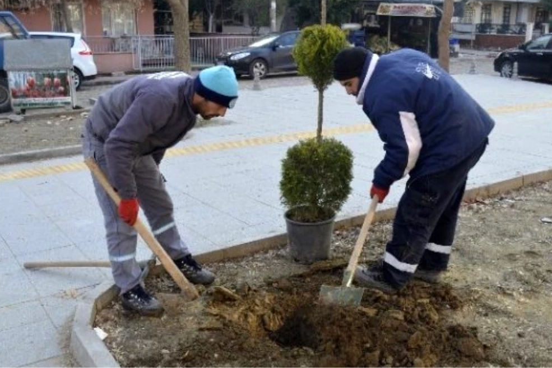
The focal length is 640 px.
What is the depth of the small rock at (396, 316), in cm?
374.2
